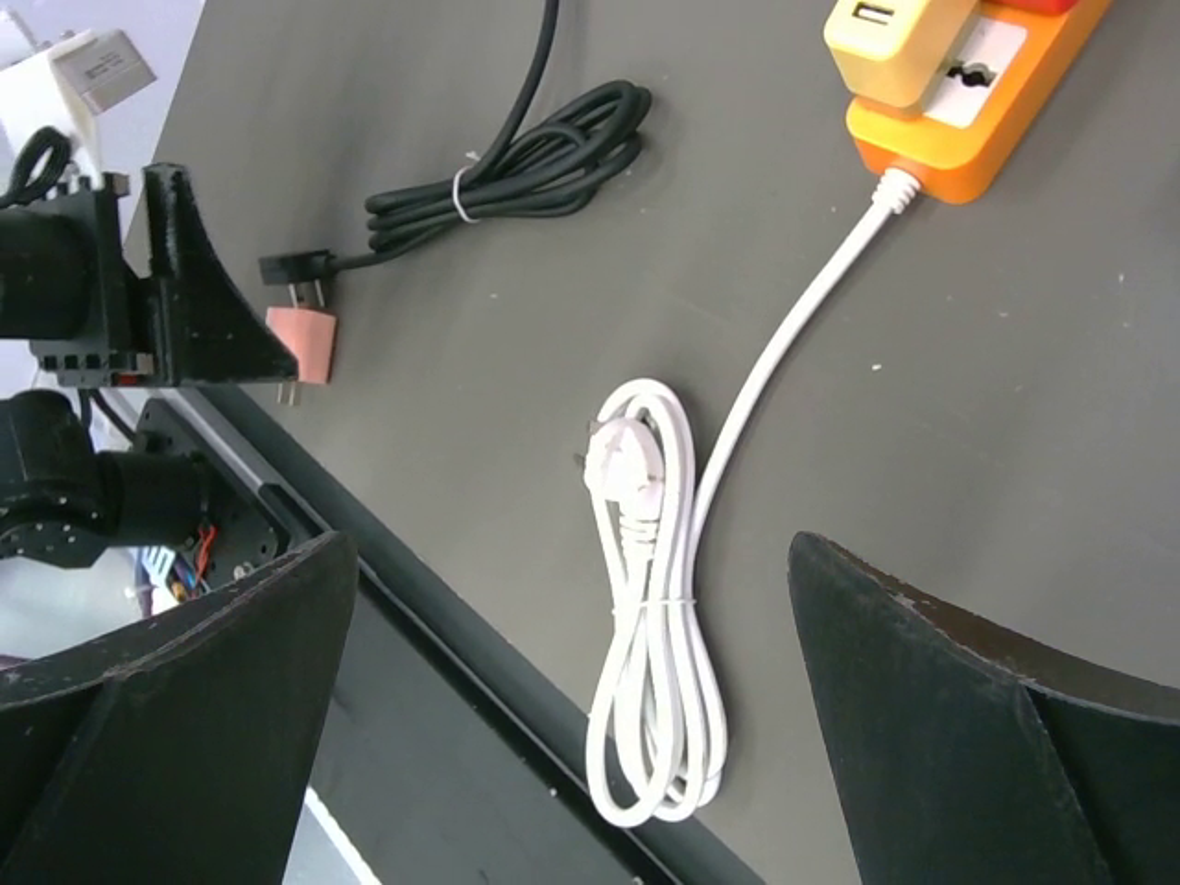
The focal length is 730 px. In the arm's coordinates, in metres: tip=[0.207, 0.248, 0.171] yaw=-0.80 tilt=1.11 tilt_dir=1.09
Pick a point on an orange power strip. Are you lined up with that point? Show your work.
Orange power strip: pixel (968, 129)
Where the gripper would land if lowered vertically: (794, 550)
Error right in the image ~ 0.072 m
Error up in the image ~ 0.135 m
Image right, in the arm's axes = (cos(yaw), sin(yaw)) = (cos(-0.80), sin(-0.80)) = (0.697, -0.717)
Image up, in the arm's axes = (-sin(yaw), cos(yaw)) = (0.717, 0.697)
Move = error right * image right + error up * image up = 0.072 * (0.697, -0.717) + 0.135 * (0.717, 0.697) = (0.147, 0.042) m
Goal = tip + move = (0.207, 0.248) + (0.147, 0.042) = (0.354, 0.290) m
Distance to move = sqrt(0.147**2 + 0.042**2) = 0.153 m
Lined up (within 0.02 m)? 0.153 >= 0.02, so no
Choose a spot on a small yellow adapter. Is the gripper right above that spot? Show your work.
Small yellow adapter: pixel (891, 47)
Where the gripper would land if lowered vertically: (794, 550)
Error right in the image ~ 0.057 m
Error up in the image ~ 0.143 m
Image right, in the arm's axes = (cos(yaw), sin(yaw)) = (cos(-0.80), sin(-0.80)) = (0.697, -0.717)
Image up, in the arm's axes = (-sin(yaw), cos(yaw)) = (0.717, 0.697)
Move = error right * image right + error up * image up = 0.057 * (0.697, -0.717) + 0.143 * (0.717, 0.697) = (0.142, 0.059) m
Goal = tip + move = (0.207, 0.248) + (0.142, 0.059) = (0.349, 0.307) m
Distance to move = sqrt(0.142**2 + 0.059**2) = 0.154 m
Lined up (within 0.02 m)? 0.154 >= 0.02, so no
